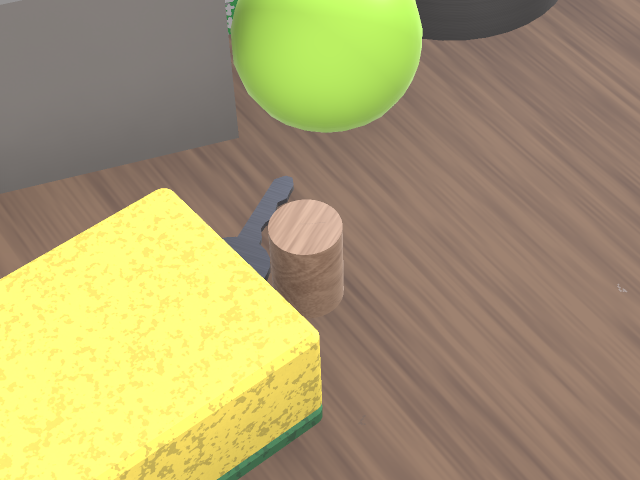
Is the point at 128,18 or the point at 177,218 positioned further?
the point at 128,18

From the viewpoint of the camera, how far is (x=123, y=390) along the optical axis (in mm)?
324

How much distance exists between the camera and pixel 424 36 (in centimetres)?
47.3

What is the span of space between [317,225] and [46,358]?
8.9cm

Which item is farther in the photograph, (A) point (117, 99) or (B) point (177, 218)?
(A) point (117, 99)

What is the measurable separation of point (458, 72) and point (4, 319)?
0.651 ft

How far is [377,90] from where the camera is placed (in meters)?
0.411

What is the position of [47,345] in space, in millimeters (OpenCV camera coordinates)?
(-71, 28, 334)

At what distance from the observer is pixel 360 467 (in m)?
0.354

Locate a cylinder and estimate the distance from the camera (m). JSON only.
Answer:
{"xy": [307, 256], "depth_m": 0.367}

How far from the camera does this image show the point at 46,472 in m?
0.309

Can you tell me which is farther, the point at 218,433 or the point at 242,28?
the point at 242,28

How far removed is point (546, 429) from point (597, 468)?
18mm

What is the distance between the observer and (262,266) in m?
0.399

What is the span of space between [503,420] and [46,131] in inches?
6.81

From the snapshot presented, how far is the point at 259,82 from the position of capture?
1.357 feet

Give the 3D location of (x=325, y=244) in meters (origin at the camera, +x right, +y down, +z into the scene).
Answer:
(0.002, 0.001, 0.369)

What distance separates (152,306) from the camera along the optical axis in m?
0.342
